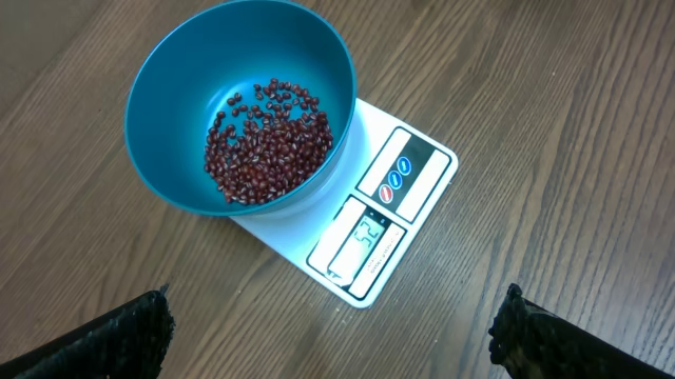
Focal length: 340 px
Prompt: To center the gripper's aim on the blue bowl at pixel <251, 41>, which vertical direction in the camera picture?
Response: up

Prompt: Should the end effector go left or right so it's aligned with the blue bowl at pixel <251, 41>?
Response: left

Prompt: Checking: how far is the blue bowl at pixel <251, 41> from my camera right now?
Response: 28 cm

Prompt: How deep is the scale at pixel <343, 233> relative to the fingertips, in the gripper's pointing direction?
Response: 16 cm

